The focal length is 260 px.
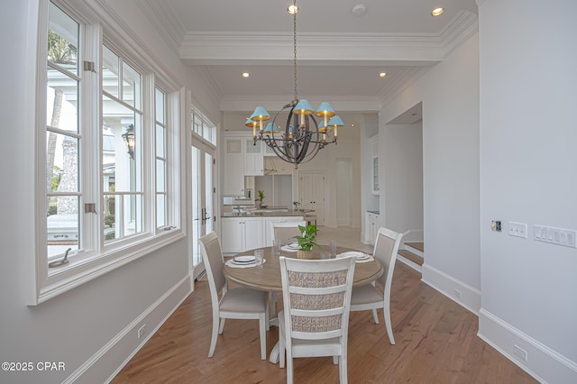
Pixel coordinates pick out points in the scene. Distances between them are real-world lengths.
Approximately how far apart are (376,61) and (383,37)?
10.6 inches

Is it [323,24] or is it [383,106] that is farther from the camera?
[383,106]

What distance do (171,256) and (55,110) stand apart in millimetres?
1851

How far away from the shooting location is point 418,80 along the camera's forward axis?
3.94 metres

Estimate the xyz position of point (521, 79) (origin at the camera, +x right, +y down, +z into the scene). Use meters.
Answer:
(1.74, -0.84, 1.94)

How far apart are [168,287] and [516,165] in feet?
11.1

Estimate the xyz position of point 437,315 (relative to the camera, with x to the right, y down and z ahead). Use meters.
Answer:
(1.58, 1.31, 2.76)

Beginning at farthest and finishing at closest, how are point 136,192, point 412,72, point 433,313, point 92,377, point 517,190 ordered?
point 412,72
point 433,313
point 136,192
point 517,190
point 92,377

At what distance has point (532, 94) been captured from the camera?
1.86 meters

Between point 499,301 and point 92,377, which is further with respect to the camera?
point 499,301

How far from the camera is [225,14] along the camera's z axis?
109 inches

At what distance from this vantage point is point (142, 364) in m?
1.98

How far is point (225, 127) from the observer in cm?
771

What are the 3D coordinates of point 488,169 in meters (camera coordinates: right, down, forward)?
(1.75, -0.19, 2.28)

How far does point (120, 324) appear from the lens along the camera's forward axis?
196 cm

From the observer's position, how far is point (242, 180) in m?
5.84

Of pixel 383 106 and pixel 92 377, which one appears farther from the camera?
pixel 383 106

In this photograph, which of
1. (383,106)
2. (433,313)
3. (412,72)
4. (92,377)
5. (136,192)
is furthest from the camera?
(383,106)

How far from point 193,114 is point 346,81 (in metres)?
2.61

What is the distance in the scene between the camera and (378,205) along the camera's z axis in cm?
651

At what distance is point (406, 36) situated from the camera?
3189 millimetres

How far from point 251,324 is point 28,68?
97.8 inches

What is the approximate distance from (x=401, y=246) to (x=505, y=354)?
3.08 metres
